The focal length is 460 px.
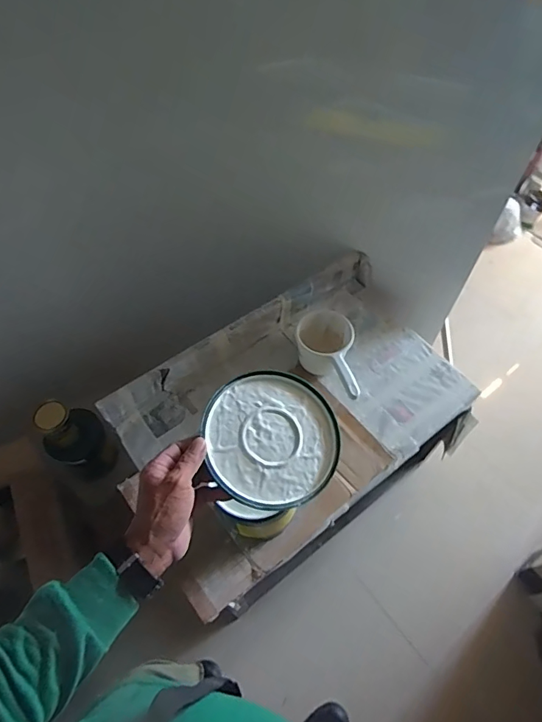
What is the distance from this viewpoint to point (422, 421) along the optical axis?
1101mm

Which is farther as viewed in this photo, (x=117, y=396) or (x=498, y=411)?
(x=498, y=411)

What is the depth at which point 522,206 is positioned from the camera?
2.070 meters

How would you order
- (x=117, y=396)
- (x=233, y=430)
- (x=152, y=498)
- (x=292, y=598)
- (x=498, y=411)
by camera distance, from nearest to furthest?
(x=152, y=498) < (x=233, y=430) < (x=117, y=396) < (x=292, y=598) < (x=498, y=411)

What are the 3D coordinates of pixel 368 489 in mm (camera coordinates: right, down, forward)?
(217, 288, 1019)

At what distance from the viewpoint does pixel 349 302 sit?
4.271ft

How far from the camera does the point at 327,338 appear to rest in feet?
3.907

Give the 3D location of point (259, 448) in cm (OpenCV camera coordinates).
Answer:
(-1.4, 10.5, 55.0)

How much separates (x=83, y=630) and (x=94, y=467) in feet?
3.363

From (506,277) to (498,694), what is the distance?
162.6cm

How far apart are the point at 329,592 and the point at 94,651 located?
1.088 meters

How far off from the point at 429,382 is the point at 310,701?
0.915 meters

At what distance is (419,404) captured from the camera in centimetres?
113.2

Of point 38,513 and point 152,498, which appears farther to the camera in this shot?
point 38,513

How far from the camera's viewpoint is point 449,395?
112.6cm

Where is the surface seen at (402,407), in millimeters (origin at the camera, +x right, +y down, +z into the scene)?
(327, 116, 1137)

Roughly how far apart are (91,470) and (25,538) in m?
0.240

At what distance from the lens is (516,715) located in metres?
1.262

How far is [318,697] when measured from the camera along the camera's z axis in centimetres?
123.4

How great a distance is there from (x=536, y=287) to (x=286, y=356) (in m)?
1.456

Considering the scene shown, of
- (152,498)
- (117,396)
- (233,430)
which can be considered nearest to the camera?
(152,498)

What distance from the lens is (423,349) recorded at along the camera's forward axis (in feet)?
3.957

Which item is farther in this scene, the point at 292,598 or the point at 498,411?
the point at 498,411
